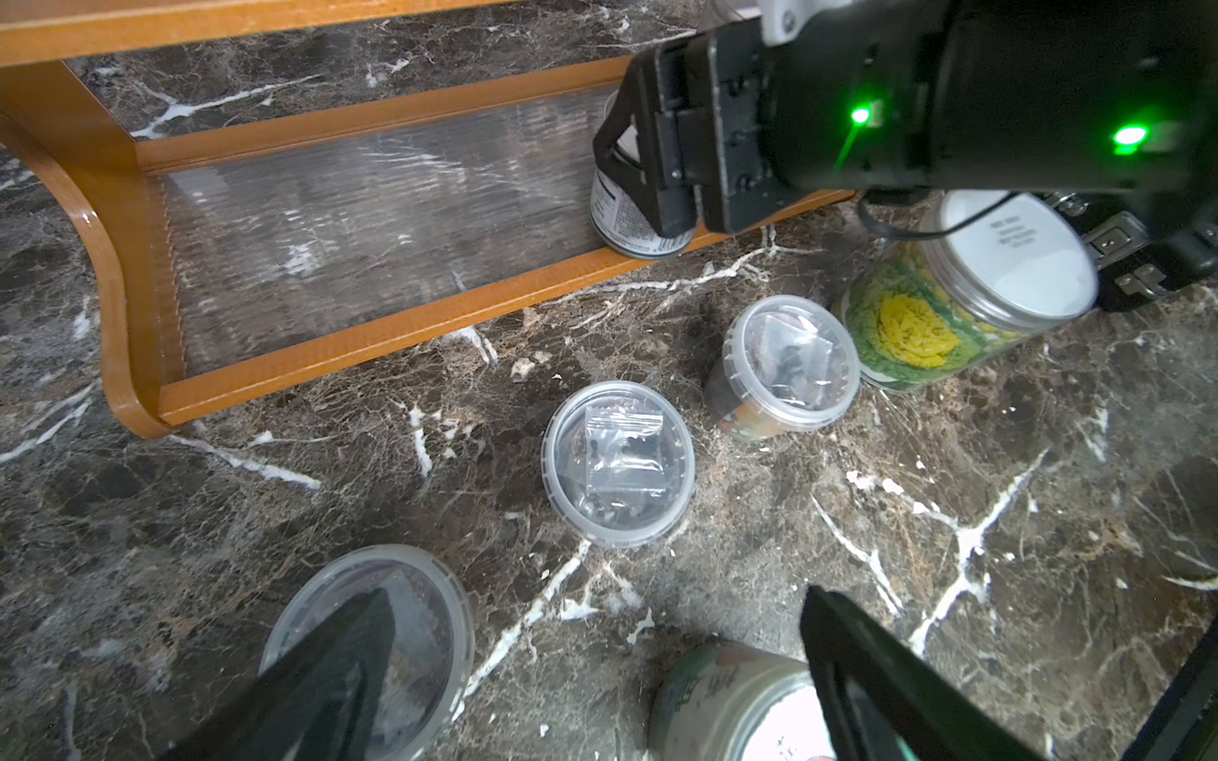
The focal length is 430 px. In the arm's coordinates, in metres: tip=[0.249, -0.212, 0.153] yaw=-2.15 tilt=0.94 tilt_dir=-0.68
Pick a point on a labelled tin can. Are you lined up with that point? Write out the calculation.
Labelled tin can: at (616, 215)
Where the gripper would land if lowered vertically: (563, 603)
Gap right in the image ~ 0.023 m
Gap up in the image ~ 0.200 m
Image right, in the arm's axes = (cos(yaw), sin(yaw)) = (cos(-2.15), sin(-2.15)) = (-0.547, -0.837)
Image up, in the arm's axes = (-sin(yaw), cos(yaw)) = (0.837, -0.547)
Move = gap right * image right + gap up * image up = 0.023 * (-0.547, -0.837) + 0.200 * (0.837, -0.547) = (0.155, -0.129) m
New position = tip + move = (0.249, -0.212) + (0.155, -0.129) = (0.404, -0.341) m
Distance to move = sqrt(0.155**2 + (-0.129)**2) = 0.202 m
Lined up (within 0.02 m)? 0.202 >= 0.02, so no
